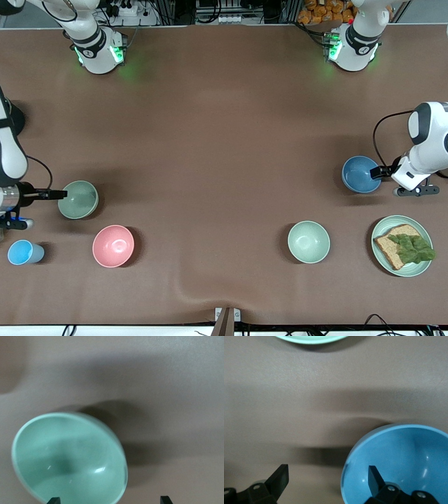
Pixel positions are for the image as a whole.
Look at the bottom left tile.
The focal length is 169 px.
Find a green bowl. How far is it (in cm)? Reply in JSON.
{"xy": [69, 462], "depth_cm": 23.7}
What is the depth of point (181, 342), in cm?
16.7
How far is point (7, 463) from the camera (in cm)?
26.8
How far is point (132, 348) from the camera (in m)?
0.175
